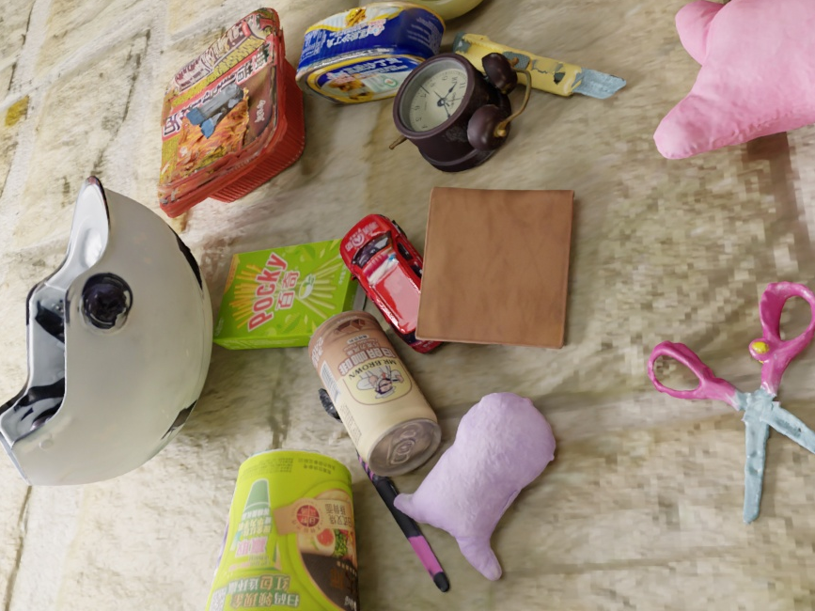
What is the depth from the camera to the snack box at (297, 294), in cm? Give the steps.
Edge pixels: (215, 326), (363, 305)
Physical size across the view ≈ 12.8 cm
Size in pixels = √((363 - 215)² + (326 - 305)²) = 149 px
Focal length ≈ 860 px
Distance = focal length × physical size / size in pixels = 860 × 12.8 / 149 = 73.9 cm
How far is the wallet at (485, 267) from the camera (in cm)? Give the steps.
Edge pixels: (495, 189), (495, 344)
Physical size across the view ≈ 10.6 cm
Size in pixels = 344 - 189 = 155 px
Distance = focal length × physical size / size in pixels = 860 × 10.6 / 155 = 58.8 cm
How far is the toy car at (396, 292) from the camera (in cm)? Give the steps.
Edge pixels: (355, 223), (441, 343)
Physical size across the view ≈ 10.9 cm
Size in pixels = √((441 - 355)² + (343 - 223)²) = 148 px
Distance = focal length × physical size / size in pixels = 860 × 10.9 / 148 = 63.3 cm
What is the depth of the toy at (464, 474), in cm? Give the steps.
Edge pixels: (532, 402), (435, 527)
Physical size across the view ≈ 10.0 cm
Size in pixels = √((532 - 435)² + (527 - 402)²) = 158 px
Distance = focal length × physical size / size in pixels = 860 × 10.0 / 158 = 54.4 cm
